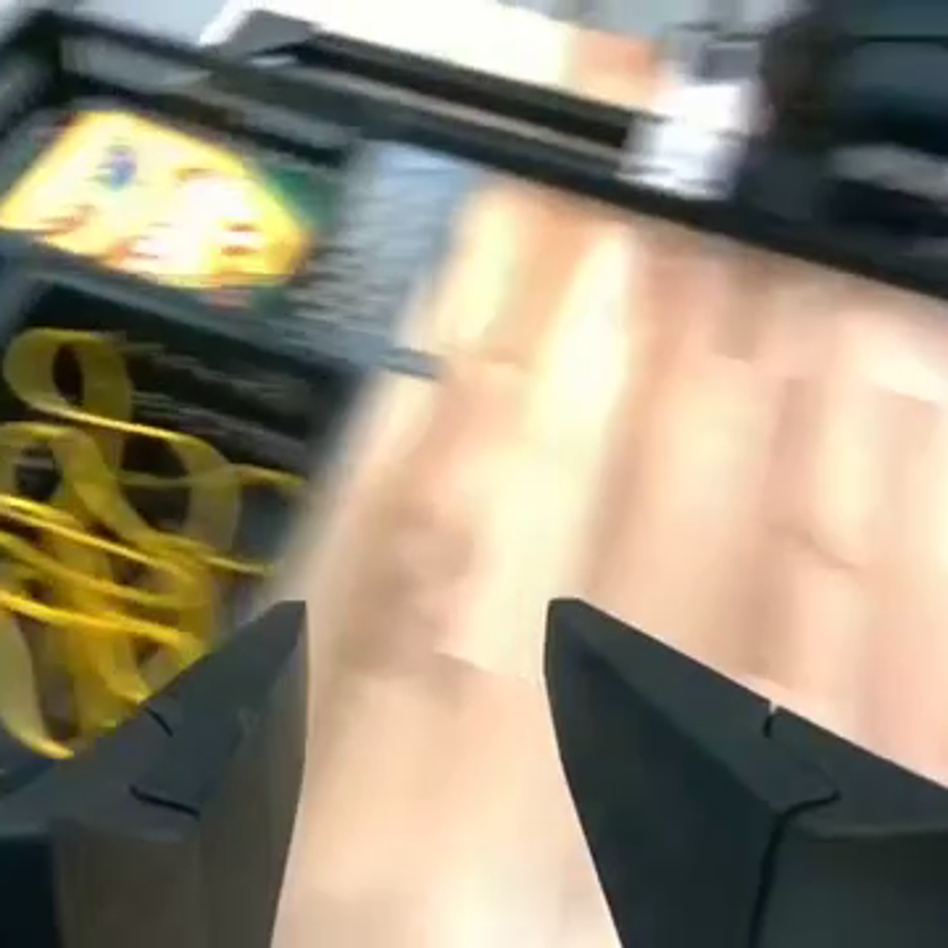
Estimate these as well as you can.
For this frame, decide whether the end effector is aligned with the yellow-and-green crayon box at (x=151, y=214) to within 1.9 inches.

No.

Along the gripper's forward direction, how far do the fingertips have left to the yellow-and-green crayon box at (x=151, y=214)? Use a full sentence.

The approach-axis offset between the TCP and the yellow-and-green crayon box at (x=151, y=214) is 8.3 inches.

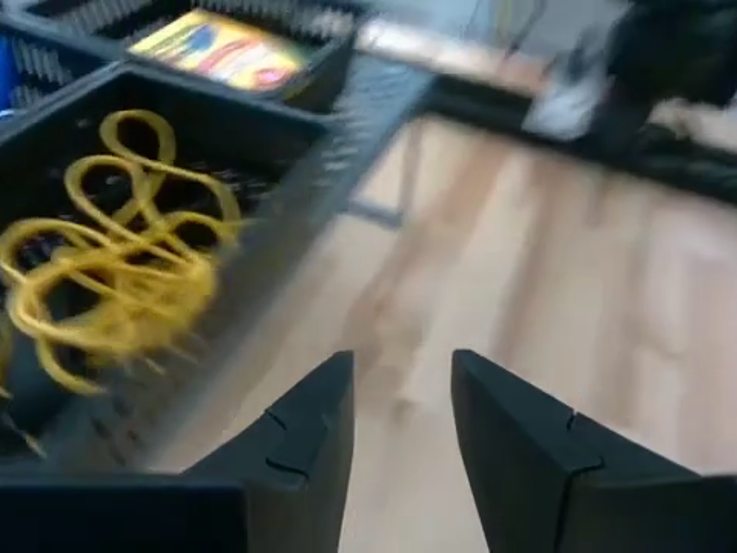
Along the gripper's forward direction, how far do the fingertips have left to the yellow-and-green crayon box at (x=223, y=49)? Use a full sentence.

The approach-axis offset between the TCP and the yellow-and-green crayon box at (x=223, y=49) is 7.9 inches.

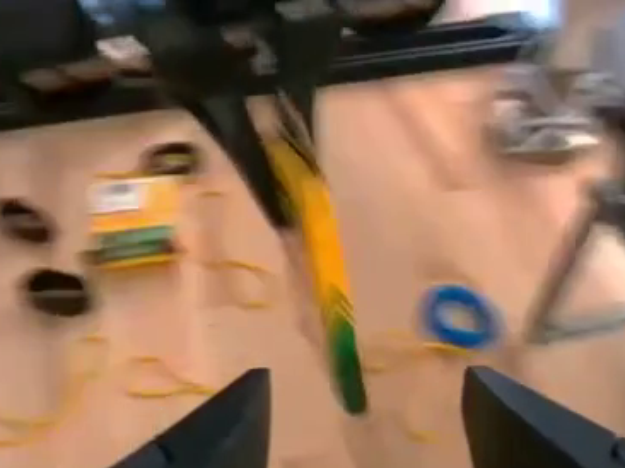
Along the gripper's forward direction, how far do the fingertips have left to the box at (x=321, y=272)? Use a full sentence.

The approach-axis offset between the TCP and the box at (x=321, y=272) is 3.7 inches.

